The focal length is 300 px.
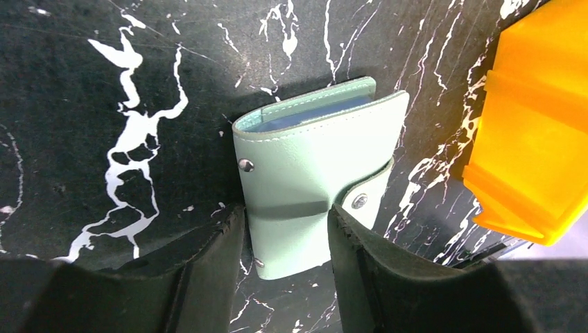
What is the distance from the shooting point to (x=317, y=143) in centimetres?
12.0

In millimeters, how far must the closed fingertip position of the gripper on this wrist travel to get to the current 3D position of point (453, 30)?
122

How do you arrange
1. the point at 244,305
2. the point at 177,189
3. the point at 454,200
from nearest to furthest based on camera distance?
the point at 177,189, the point at 244,305, the point at 454,200

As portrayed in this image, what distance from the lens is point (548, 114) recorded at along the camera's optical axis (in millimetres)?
161

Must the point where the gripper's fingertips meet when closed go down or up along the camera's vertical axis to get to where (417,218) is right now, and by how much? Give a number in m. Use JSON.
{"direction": "down", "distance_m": 0.026}

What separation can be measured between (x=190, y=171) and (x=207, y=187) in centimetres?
1.3

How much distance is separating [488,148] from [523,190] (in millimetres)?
37

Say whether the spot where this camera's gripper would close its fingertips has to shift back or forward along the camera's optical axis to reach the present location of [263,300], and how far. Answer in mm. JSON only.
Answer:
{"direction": "forward", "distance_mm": 70}

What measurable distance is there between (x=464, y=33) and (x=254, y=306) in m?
0.22

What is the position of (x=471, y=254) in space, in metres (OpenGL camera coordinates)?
(0.280, -0.130, -0.455)

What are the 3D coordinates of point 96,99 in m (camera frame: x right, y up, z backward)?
(-0.060, 0.022, -0.092)

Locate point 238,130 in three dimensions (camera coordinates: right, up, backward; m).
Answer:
(-0.019, 0.014, -0.112)

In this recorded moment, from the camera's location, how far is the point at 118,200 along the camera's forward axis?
0.12 m

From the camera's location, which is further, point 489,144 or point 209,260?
point 489,144

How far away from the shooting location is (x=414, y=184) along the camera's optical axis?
0.749 feet

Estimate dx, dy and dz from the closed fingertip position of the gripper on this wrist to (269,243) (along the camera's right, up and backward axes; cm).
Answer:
(-0.8, -2.0, -0.6)

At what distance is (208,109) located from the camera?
11.2 cm

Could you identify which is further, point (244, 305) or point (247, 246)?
point (244, 305)

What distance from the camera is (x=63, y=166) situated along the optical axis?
0.323 feet

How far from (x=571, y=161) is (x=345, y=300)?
0.519 feet

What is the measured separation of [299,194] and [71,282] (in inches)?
4.11

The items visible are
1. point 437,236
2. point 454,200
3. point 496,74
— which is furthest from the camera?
point 437,236

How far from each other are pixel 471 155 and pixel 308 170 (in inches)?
7.16

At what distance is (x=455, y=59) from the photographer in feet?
0.54

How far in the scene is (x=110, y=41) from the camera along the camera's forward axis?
0.279ft

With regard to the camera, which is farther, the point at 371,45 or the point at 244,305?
the point at 244,305

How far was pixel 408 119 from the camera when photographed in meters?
0.17
